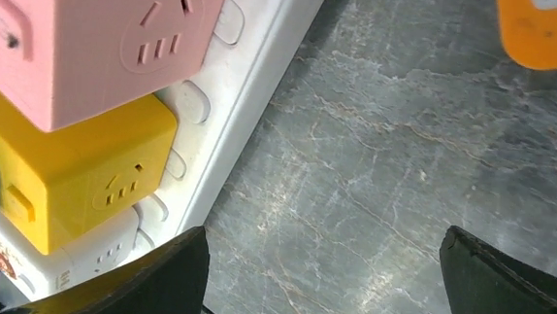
- A person stands in front of the camera, facing it. Which of their hands, left or right, is nearer to the pink plug?
- right
- Is the strip of image to the left of the pink plug narrower than the strip to its right?
- yes
